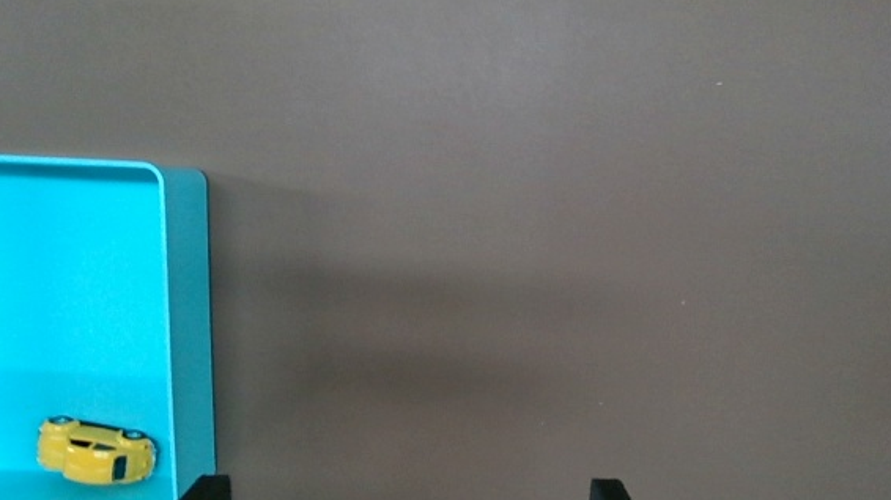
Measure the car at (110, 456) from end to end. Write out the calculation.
Physical size: about 10.2 cm
Edge pixels: (38, 442), (153, 465)
Size in pixels = sqrt((153 - 38)^2 + (465 - 442)^2) = 117 px
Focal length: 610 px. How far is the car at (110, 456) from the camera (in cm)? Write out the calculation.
Depth = focal length * physical size / size in pixels = 610 * 10.2 / 117 = 53.2 cm
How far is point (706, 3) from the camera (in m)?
0.508
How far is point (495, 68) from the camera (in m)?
0.520
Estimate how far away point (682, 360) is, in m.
0.569
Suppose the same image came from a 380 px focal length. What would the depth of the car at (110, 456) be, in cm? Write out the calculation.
Depth = focal length * physical size / size in pixels = 380 * 10.2 / 117 = 33.1 cm
